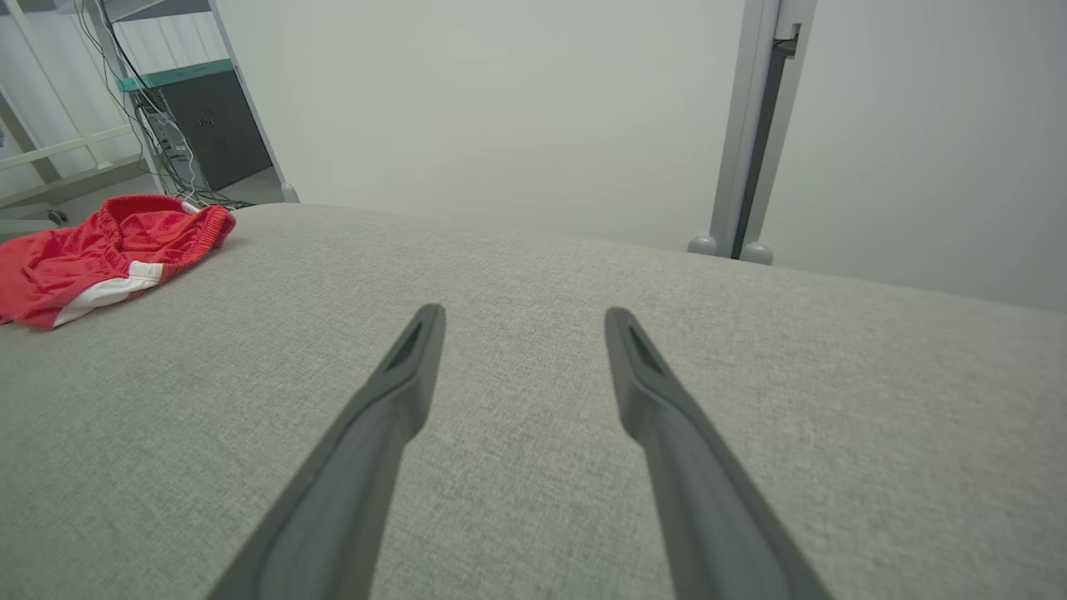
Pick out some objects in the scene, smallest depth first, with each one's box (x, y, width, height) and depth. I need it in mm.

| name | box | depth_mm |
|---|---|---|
| white partition panel | [217, 0, 527, 250] | 562 |
| black computer tower | [146, 70, 126, 121] | 1722 |

